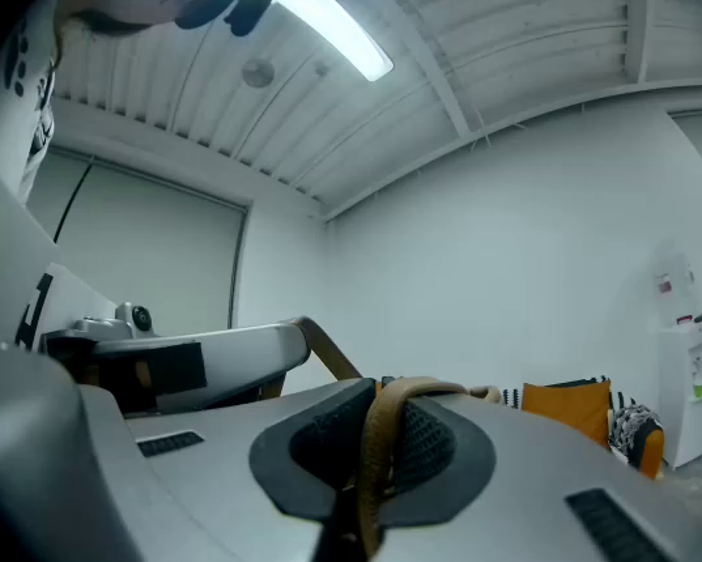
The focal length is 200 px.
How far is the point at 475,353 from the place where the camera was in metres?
1.305

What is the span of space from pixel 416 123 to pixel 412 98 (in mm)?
259

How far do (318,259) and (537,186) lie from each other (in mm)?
2428

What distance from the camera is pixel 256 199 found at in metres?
2.031

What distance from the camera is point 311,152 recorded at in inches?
73.11

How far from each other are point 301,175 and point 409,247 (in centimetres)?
149.8

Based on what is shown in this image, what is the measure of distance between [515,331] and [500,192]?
1137 millimetres

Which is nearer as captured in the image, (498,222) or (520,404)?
(520,404)

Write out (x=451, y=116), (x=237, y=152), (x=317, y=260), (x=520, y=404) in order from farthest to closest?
(x=317, y=260), (x=237, y=152), (x=451, y=116), (x=520, y=404)

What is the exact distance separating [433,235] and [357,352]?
1.465m

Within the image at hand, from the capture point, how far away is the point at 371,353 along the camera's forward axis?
6.570 feet

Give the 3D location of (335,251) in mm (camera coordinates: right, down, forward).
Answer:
(-214, -394, 2660)

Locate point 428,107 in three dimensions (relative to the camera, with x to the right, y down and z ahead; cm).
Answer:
(63.3, -153.7, 133.0)

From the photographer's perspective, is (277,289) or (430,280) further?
(277,289)

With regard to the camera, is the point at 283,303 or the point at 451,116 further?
the point at 283,303

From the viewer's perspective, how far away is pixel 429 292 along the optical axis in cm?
166.2

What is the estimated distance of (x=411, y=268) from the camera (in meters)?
1.830

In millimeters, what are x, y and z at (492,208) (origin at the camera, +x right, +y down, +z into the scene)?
(1157, -612, 1347)

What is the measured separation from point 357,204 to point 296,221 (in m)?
0.819

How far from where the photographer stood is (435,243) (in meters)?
1.682

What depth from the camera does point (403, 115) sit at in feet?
4.722

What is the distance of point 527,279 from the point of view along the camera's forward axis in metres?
1.110

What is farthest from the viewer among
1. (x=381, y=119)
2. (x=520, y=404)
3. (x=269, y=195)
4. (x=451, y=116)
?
(x=269, y=195)
